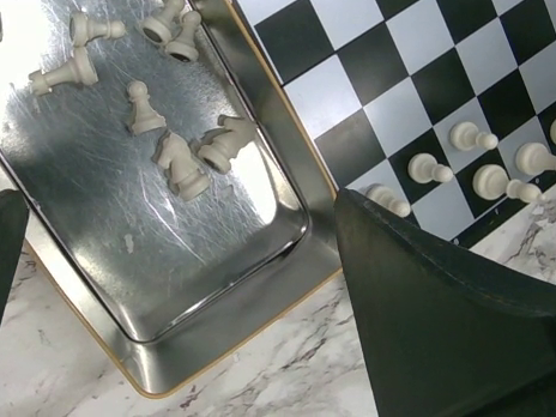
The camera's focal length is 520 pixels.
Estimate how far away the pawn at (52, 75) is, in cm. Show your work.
Physical span: about 2.8 cm
Endpoints: (31, 83), (91, 63)
Apparent span = sqrt((91 - 31)^2 + (83 - 63)^2) = 63 px
Distance = focal length * physical span / apparent span = 520 * 2.8 / 63 = 23.1 cm
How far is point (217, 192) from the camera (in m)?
0.265
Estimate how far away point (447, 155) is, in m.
0.282
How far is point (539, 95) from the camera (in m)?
0.293
